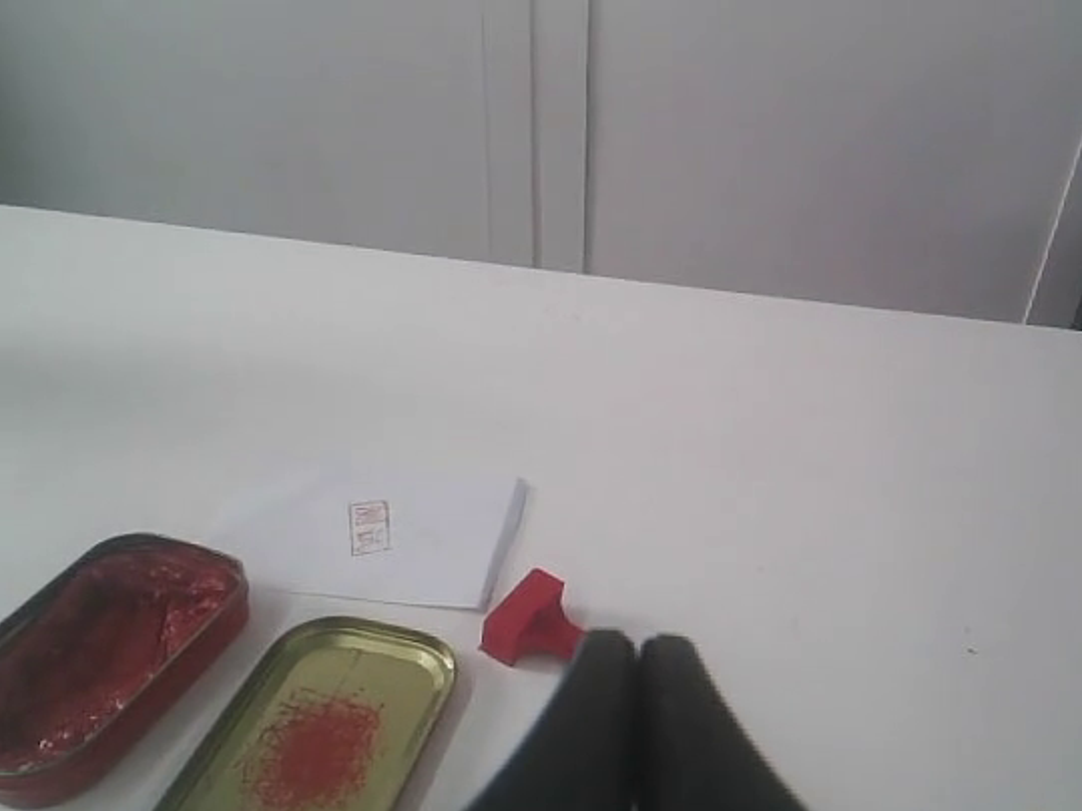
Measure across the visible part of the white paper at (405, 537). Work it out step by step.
True size ≈ 15.2 cm
Edge pixels: (214, 528), (509, 543)
Size in the image = √((509 − 214)² + (543 − 528)²) = 295 px
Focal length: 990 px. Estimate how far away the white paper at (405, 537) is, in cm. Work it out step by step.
Depth = focal length × true size ÷ size in the image = 990 × 15.2 ÷ 295 = 51.0 cm
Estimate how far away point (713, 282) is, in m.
1.04
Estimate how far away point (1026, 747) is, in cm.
42.5
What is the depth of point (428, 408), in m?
0.61
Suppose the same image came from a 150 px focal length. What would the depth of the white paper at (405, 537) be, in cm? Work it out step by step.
Depth = focal length × true size ÷ size in the image = 150 × 15.2 ÷ 295 = 7.7 cm
